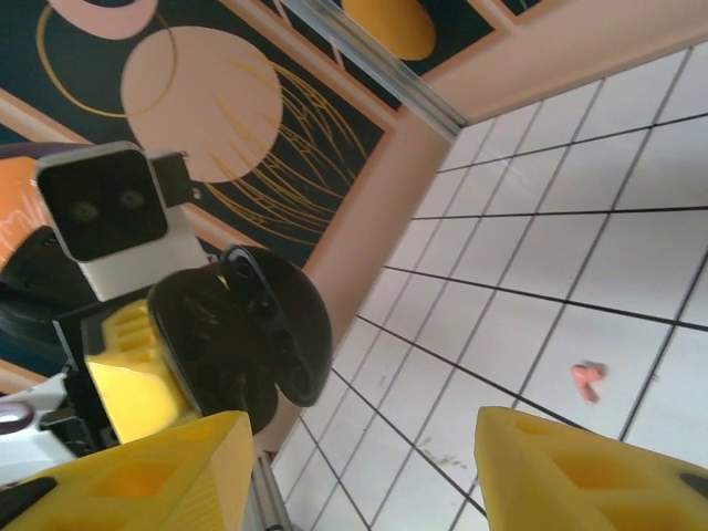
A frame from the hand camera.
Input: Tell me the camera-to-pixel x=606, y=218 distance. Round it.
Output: 42 centimeters from the camera.
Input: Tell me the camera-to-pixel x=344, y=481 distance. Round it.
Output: 55 centimeters from the camera.
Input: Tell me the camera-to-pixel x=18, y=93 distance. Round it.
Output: 63 centimeters from the camera.
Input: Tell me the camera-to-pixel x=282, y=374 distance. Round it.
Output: 12 centimeters from the camera.
